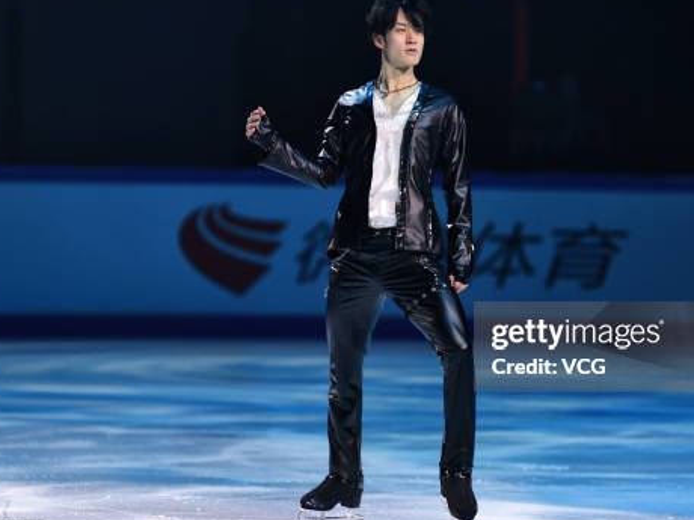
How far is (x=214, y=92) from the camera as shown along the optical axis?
142ft

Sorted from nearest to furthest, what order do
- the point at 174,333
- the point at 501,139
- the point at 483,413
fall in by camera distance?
the point at 483,413 < the point at 174,333 < the point at 501,139

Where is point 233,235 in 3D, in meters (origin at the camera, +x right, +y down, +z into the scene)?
(-0.86, -0.18, 32.95)

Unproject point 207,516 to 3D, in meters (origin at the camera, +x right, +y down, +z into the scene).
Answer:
(-0.53, 0.98, 16.76)

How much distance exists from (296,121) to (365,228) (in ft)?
88.2

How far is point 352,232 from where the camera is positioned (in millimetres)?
15469

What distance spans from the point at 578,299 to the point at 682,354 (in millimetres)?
13157

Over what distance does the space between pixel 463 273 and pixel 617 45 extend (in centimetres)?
2934

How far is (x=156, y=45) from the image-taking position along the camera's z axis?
43.1 m

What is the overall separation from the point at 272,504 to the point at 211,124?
25.7m

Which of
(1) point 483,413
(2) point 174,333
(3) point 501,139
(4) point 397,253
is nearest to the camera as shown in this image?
(4) point 397,253

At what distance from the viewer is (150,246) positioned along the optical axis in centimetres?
3289

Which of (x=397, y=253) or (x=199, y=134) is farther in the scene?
(x=199, y=134)

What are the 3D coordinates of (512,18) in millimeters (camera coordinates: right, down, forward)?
(1677, -2451, 44383)

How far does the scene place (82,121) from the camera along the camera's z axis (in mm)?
43024

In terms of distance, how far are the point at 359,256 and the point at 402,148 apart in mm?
412

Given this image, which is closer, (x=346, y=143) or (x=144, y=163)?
(x=346, y=143)

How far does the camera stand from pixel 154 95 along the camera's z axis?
43141 mm

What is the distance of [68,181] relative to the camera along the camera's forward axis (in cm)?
3299

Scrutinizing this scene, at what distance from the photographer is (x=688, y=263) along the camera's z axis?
3266 centimetres

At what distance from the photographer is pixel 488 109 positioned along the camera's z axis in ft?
141

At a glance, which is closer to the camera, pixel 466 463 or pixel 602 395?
pixel 466 463

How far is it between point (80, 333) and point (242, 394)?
6.73 meters
